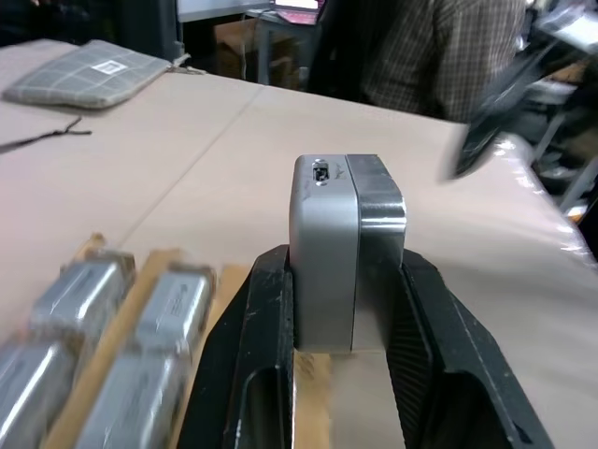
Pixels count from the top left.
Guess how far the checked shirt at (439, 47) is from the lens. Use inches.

31.0

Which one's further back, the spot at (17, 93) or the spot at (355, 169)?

spot at (17, 93)

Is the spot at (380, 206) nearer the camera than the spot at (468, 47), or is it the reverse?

spot at (380, 206)

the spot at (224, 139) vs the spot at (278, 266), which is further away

spot at (224, 139)

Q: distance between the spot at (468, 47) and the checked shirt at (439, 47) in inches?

2.3

